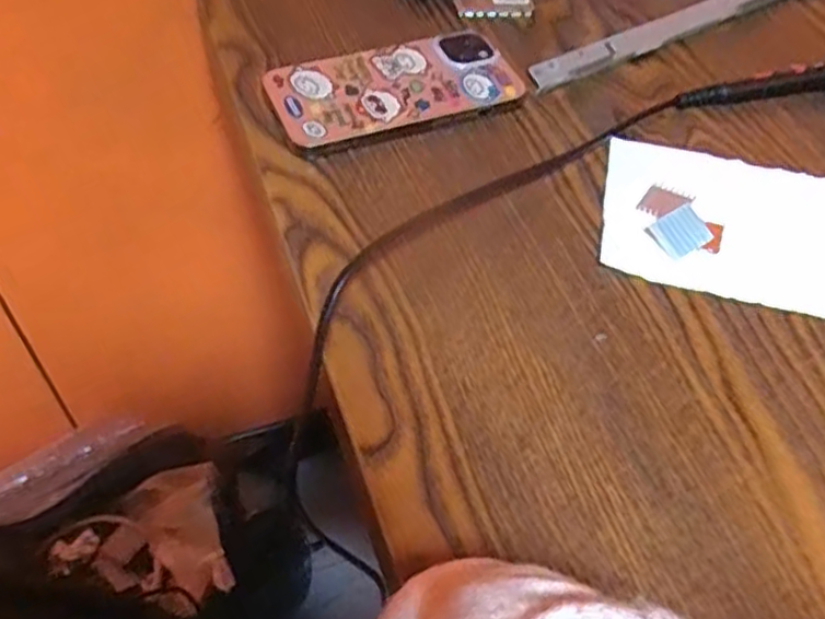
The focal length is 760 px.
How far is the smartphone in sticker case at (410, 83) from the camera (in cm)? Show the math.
Opposite edges: (275, 113), (510, 64)
Physical span: about 13.3 cm
Span in the image = sqrt((510 - 275)^2 + (113 - 64)^2) = 240 px
Distance from the camera = focal length * physical span / span in the image = 760 * 13.3 / 240 = 42.1 cm
